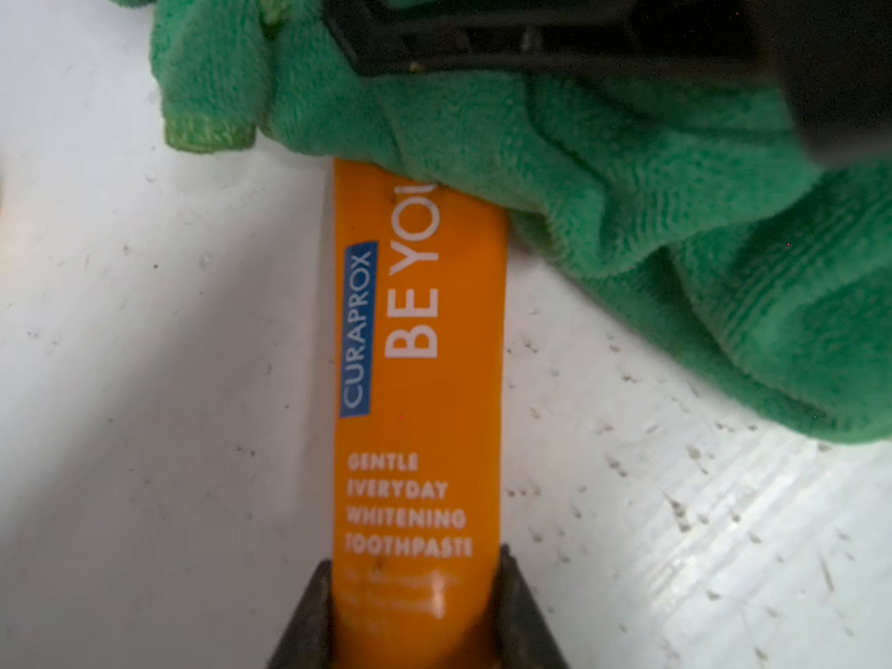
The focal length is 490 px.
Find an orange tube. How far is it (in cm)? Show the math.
Position in the image: (416, 367)
Endpoints: (334, 452), (500, 454)
Apparent span = √((500 - 334)² + (454 - 452)²) = 166 px
Real span ≈ 3.1 cm
Distance from the camera = focal length × real span / apparent span = 490 × 3.1 / 166 = 9.2 cm
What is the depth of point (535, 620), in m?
0.075
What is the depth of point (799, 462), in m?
0.090
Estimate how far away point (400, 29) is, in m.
0.072
